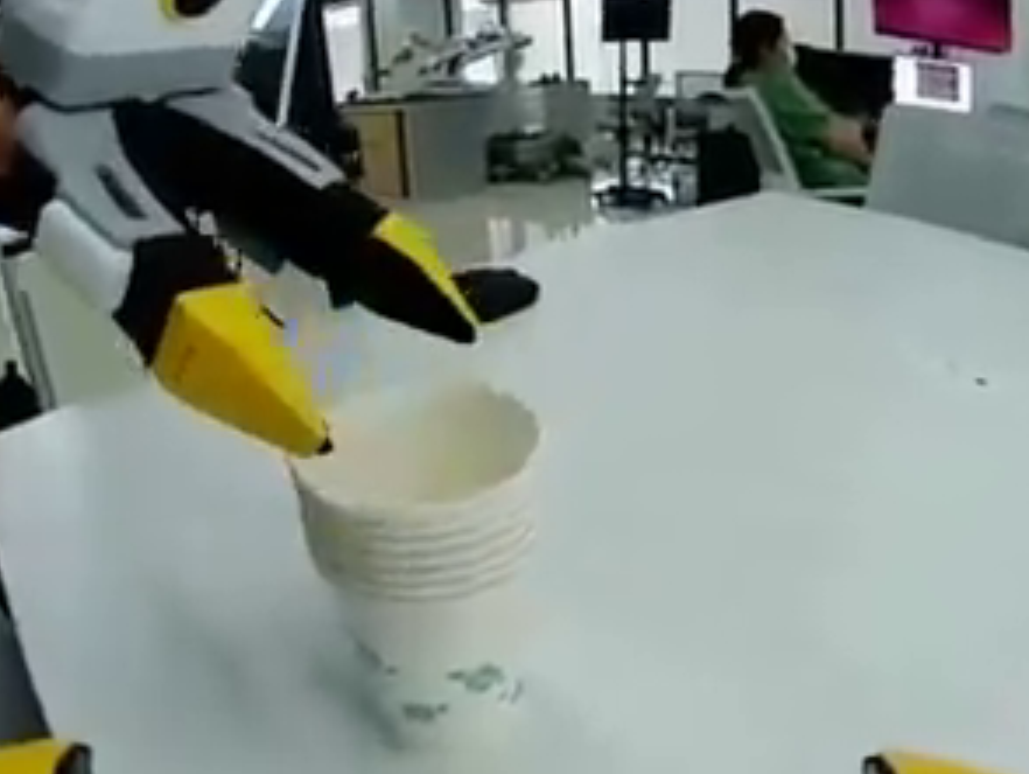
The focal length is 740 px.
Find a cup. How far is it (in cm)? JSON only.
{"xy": [414, 506], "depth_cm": 17.9}
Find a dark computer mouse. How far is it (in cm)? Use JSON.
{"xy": [491, 292], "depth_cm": 63.5}
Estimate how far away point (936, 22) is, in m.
2.06
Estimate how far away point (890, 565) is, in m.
0.30
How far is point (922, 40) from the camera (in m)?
2.12
